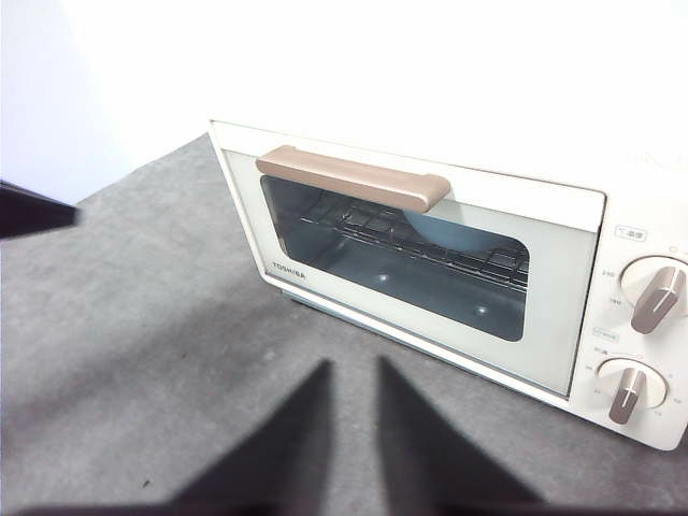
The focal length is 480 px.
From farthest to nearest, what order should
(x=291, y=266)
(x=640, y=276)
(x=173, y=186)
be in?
(x=173, y=186)
(x=291, y=266)
(x=640, y=276)

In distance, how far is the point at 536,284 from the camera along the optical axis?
285mm

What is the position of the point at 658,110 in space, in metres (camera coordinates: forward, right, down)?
(0.269, 0.169, -0.081)

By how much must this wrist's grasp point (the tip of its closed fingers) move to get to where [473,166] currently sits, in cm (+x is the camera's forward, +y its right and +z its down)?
(13.6, 6.4, -7.8)

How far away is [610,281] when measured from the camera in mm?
250

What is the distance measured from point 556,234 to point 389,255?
0.197 m

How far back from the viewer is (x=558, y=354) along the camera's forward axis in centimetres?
30.7

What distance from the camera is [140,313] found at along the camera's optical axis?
1.692ft

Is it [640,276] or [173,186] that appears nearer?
[640,276]

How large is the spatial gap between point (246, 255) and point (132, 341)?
0.153 meters

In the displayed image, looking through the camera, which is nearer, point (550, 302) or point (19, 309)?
point (550, 302)

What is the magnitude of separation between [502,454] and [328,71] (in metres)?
0.326

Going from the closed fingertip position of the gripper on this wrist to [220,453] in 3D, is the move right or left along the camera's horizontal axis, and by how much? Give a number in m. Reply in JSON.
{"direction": "left", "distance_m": 0.101}

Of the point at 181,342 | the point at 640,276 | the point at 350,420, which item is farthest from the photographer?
the point at 181,342

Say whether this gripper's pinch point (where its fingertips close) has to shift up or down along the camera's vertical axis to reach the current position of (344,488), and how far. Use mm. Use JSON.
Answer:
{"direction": "down", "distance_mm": 131}

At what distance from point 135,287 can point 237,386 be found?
21.3cm

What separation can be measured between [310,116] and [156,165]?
0.568 meters

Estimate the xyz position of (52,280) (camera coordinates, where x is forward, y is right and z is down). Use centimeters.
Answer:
(59.2, -36.5, 2.9)

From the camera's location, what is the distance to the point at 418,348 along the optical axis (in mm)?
401

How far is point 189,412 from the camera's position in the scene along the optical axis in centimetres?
40.7

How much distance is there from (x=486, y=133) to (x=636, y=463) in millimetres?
239

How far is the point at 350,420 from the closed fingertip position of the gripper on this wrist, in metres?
0.272

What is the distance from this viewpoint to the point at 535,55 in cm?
36.4

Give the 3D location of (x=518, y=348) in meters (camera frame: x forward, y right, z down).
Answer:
(0.327, 0.112, 0.062)

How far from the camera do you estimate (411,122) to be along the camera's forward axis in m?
0.303

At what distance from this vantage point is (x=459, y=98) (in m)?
0.320

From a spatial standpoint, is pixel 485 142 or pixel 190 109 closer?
pixel 485 142
